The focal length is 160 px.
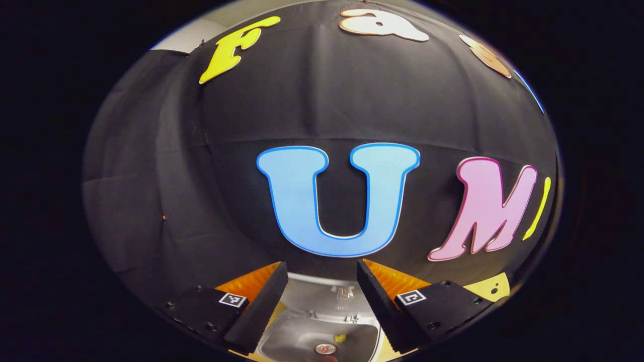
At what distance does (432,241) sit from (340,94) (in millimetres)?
416

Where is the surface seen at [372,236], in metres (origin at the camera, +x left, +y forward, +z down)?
(-0.111, 0.326, 0.129)

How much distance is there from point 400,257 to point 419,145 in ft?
0.983

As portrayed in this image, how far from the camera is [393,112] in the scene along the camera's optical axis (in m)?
0.250

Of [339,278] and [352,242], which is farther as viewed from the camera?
[339,278]

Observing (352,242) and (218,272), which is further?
(218,272)

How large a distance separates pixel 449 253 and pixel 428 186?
0.751 feet

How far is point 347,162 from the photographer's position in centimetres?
29.9

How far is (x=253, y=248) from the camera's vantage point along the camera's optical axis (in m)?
0.491

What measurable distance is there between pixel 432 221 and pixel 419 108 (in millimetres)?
263

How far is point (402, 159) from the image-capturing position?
0.871 ft

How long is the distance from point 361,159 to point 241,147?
0.947 feet

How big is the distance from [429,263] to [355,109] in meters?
0.462

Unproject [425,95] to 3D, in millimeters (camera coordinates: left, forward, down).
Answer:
(-202, 218, -197)

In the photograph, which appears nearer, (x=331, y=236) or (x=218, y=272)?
(x=331, y=236)

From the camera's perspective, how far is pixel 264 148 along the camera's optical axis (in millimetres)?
337

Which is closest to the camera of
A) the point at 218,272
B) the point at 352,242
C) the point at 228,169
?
the point at 352,242

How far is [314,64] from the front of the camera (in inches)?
9.88

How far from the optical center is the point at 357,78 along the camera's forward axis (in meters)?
0.248

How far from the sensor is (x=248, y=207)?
42.2cm

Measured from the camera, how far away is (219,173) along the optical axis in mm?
413

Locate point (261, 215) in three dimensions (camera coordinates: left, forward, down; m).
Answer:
(0.167, 0.414, 0.097)

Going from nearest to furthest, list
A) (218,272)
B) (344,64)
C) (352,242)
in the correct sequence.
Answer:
(344,64) < (352,242) < (218,272)
